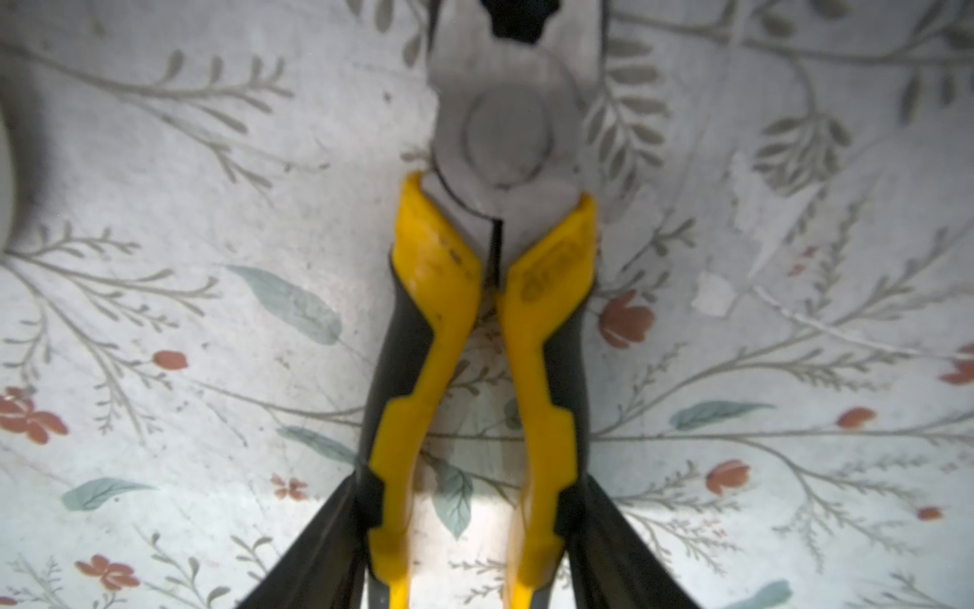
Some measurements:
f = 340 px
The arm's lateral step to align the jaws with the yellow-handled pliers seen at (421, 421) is 1.0cm left.
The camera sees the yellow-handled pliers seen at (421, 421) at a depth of 6.7cm.
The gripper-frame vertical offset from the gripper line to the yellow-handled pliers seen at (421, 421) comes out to 3.8cm up.
